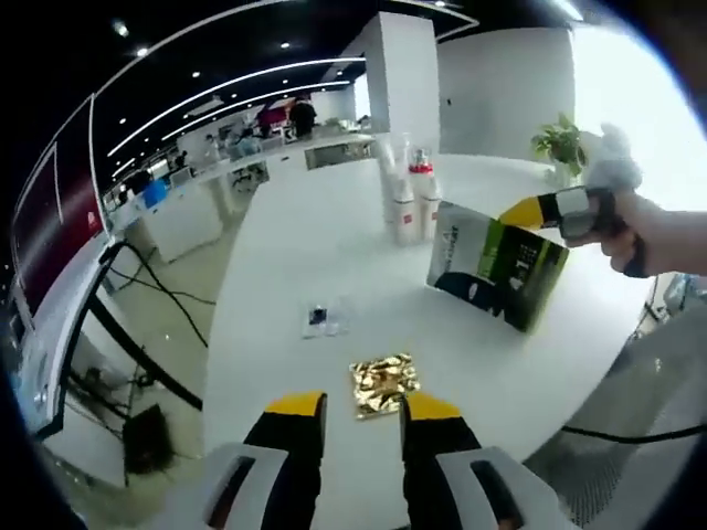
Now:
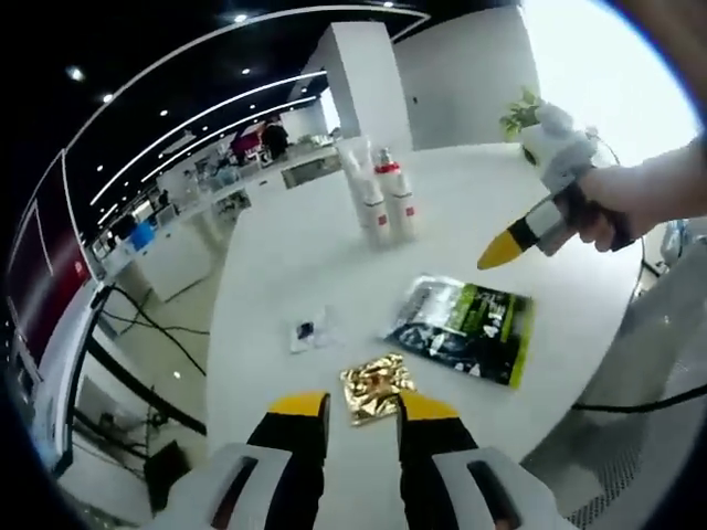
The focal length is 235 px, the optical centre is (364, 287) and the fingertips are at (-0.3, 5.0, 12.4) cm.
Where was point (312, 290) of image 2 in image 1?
[326, 276]
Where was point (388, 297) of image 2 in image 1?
[404, 295]
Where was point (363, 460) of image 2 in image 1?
[364, 455]
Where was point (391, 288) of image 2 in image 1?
[408, 286]
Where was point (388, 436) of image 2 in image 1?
[391, 434]
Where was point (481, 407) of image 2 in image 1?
[481, 411]
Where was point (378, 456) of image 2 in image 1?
[380, 453]
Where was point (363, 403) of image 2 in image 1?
[369, 398]
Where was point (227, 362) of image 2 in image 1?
[232, 338]
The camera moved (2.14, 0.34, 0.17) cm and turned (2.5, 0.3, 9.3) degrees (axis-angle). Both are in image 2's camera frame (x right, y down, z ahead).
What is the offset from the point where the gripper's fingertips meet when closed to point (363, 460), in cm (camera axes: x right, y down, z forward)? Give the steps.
Match in image 1: (364, 455)
Lens distortion: too large to triangulate
Estimated depth: about 15.4 cm
Right of the camera: about -0.1 cm
Down from the camera: about 14.2 cm
Offset = (right, down, depth) - fingertips = (-0.1, 14.2, 15.4) - (-0.3, 5.0, 12.4) = (0.2, 9.2, 3.0) cm
Would closing now pinch that exact spot? no
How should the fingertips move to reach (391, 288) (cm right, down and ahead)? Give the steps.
Match in image 1: (408, 286)
Lens distortion: small
Corrected for the turn = (408, 286) rotated by (-2.5, -0.3, -9.3) degrees = (407, 289)
Shift in x = 407 - 391 = 16 px
Pixels from centre = 407 - 364 = 43 px
Depth = (focal length * move right - pixels from centre * move ahead) / shift = (235 * 2.14 - 43 * 0.17) / 16 = (502.9 - 7.31) / 16 = 495.59 / 16 = 31.0 cm
Right of the camera = (x - centre x) * depth / focal length = (391 - 364) * 31.0 / 235 = 3.6 cm
Down from the camera = (y - centre y) * depth / focal length = (288 - 287) * 31.0 / 235 = 0.1 cm
Offset = (right, down, depth) - fingertips = (3.6, 0.1, 31.0) - (-0.3, 5.0, 12.4) = (3.9, -4.9, 18.6) cm
Would closing now pinch that exact spot? no
